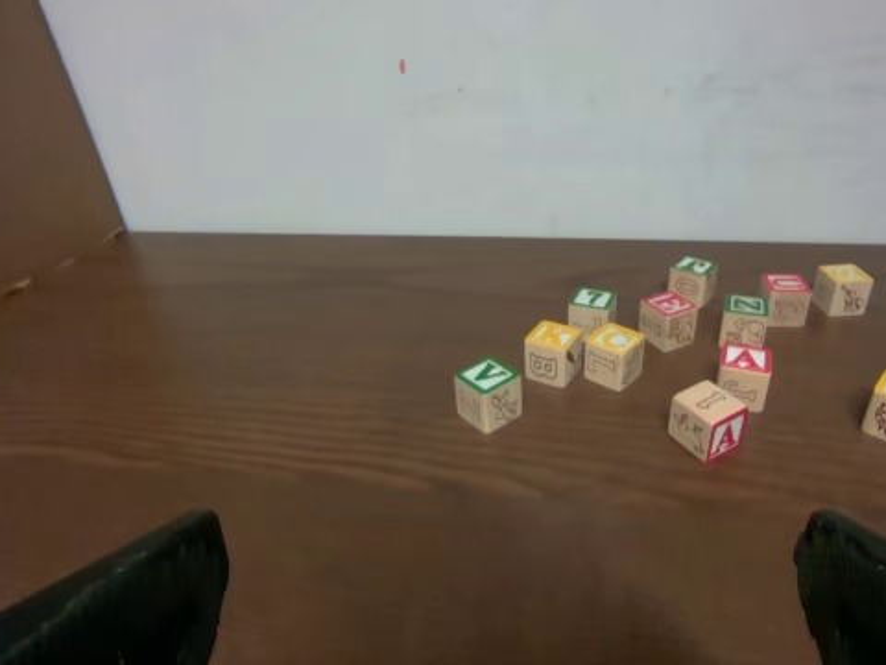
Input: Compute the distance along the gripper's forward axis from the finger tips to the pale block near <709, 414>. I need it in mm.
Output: 202
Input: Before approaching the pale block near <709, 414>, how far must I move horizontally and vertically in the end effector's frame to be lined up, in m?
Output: right by 0.111; down by 0.110
